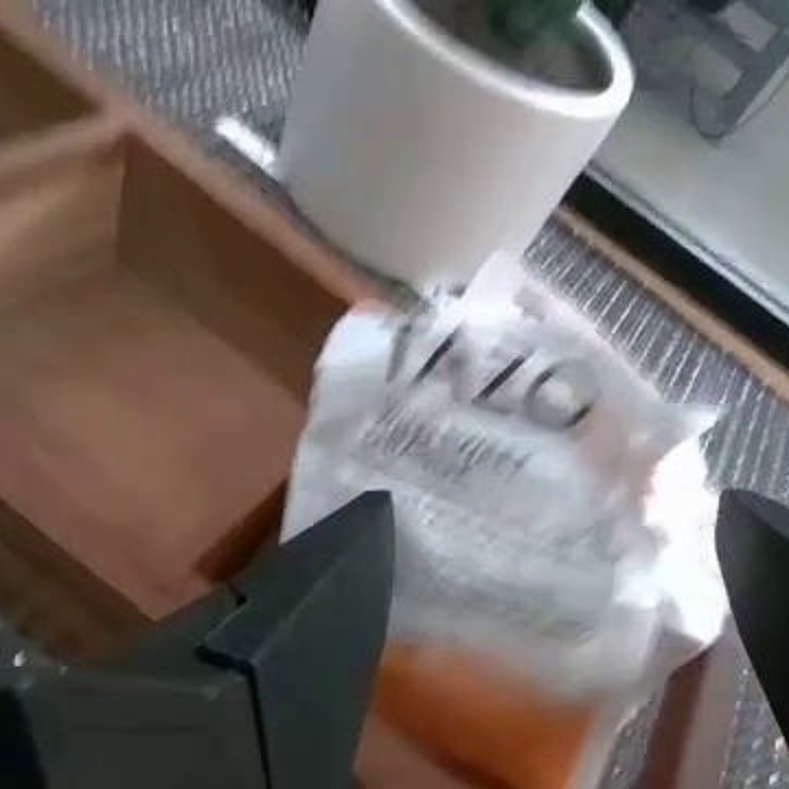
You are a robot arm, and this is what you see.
Input: Find the gripper displacement, left-right and up-down in the camera view, that aligns it with the white pot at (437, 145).
Output: left 3 centimeters, up 5 centimeters
